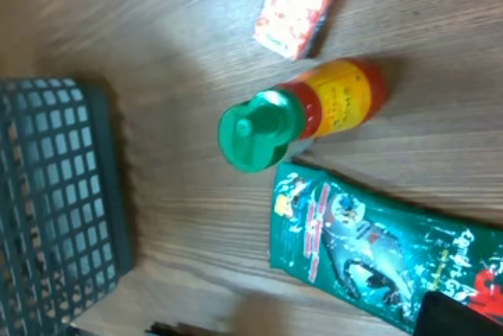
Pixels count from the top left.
longest dimension the bottle
A. 15.5 centimeters
B. 11.0 centimeters
C. 21.8 centimeters
D. 30.7 centimeters
A
narrower than 2 centimeters, the bottle?
A. Yes
B. No
B
Camera distance of the bottle?
A. 19.2 centimeters
B. 11.6 centimeters
C. 7.0 centimeters
D. 31.8 centimeters
D
